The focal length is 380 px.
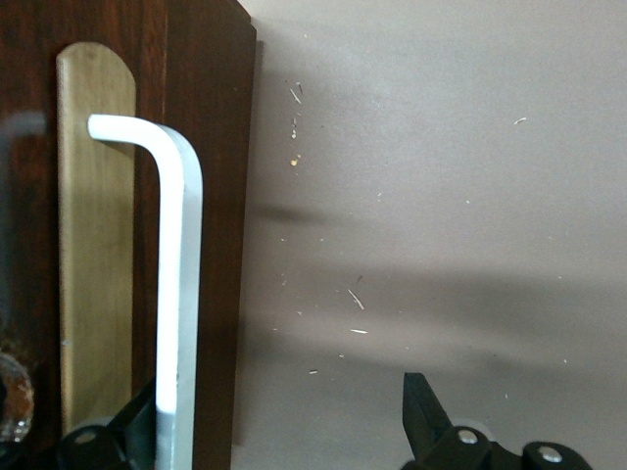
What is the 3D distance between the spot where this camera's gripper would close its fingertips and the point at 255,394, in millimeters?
141

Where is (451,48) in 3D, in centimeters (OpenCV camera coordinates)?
(8.1, -11.5, 22.7)

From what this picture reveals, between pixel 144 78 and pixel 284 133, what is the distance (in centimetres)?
12.5

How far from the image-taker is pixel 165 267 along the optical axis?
0.369 ft

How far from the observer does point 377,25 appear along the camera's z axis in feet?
0.77

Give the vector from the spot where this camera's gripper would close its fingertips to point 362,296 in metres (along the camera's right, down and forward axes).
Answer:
(0.042, -0.023, 0.095)

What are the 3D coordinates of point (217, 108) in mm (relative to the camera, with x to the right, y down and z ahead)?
(-53, -71, 204)

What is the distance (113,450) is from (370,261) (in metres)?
0.18

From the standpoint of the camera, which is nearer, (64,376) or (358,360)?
(64,376)

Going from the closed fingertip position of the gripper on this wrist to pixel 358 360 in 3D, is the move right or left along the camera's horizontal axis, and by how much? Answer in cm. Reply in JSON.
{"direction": "right", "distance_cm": 3.9}

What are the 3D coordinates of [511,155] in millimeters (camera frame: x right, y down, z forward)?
(117, -50, 226)

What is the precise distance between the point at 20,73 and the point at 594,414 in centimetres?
32.4

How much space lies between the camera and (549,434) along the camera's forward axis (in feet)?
0.79

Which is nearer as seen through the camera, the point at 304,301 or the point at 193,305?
the point at 193,305

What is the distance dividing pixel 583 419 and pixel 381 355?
12.9cm

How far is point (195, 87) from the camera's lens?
0.18 metres

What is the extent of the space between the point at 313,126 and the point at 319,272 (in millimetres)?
99

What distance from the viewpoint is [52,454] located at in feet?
0.34

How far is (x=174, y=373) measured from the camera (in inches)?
4.62

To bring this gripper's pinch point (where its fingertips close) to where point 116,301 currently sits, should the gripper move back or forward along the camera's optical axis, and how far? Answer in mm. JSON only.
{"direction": "back", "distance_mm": 27}

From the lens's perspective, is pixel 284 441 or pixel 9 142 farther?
pixel 284 441

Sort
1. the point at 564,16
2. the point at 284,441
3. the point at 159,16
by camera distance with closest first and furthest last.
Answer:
1. the point at 159,16
2. the point at 564,16
3. the point at 284,441

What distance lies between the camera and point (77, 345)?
124 mm

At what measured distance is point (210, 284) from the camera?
21.9cm

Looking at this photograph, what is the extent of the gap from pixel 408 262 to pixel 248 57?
6.62 inches

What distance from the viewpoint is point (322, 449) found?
281mm

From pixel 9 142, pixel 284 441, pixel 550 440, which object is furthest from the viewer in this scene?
pixel 284 441
